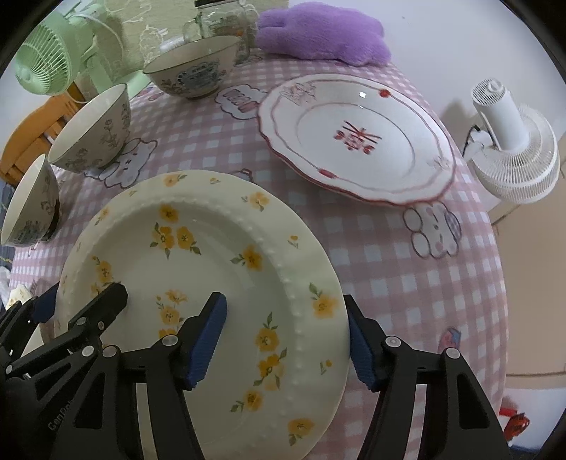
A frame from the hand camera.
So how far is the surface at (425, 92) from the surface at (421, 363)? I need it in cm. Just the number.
60
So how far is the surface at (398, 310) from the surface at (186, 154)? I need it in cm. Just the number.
22
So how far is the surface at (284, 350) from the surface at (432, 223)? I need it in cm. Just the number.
15
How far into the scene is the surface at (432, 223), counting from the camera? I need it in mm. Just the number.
149
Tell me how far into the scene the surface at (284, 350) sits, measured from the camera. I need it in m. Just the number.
0.10
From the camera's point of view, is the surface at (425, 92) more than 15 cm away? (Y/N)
Y
